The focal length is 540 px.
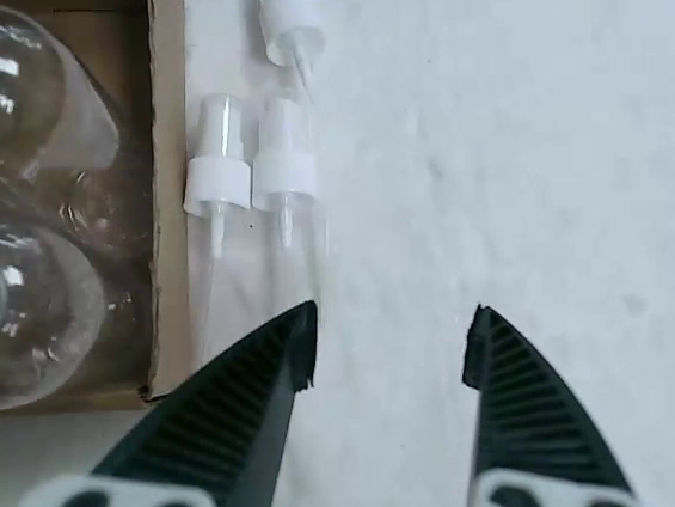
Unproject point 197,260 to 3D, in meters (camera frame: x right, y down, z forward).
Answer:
(-0.054, 0.003, 0.209)

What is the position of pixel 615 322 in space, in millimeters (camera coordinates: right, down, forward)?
(108, 27, 207)

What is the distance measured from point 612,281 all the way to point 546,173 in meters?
0.050

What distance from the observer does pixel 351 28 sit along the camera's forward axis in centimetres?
23.1

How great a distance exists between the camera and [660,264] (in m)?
0.211

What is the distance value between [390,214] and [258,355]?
11.0 cm

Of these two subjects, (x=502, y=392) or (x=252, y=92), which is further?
(x=252, y=92)

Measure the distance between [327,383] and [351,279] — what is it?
0.041 meters

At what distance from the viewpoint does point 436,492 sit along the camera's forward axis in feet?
0.637

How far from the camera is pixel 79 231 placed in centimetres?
20.2

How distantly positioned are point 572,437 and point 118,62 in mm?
211

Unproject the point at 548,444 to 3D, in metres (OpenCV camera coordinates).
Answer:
(0.035, 0.032, 0.088)

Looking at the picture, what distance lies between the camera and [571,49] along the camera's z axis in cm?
23.2

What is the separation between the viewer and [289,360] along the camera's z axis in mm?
124

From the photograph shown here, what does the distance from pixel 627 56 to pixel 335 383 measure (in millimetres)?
187

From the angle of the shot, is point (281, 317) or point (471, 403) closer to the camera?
point (281, 317)

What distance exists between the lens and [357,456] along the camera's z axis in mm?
197

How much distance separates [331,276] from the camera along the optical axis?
0.212 metres

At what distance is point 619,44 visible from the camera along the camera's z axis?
0.766ft

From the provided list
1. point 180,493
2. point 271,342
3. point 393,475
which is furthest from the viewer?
point 393,475

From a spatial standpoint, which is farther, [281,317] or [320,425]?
[320,425]

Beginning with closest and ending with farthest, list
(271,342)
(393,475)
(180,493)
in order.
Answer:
(180,493) → (271,342) → (393,475)

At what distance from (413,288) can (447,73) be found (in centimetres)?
9.3
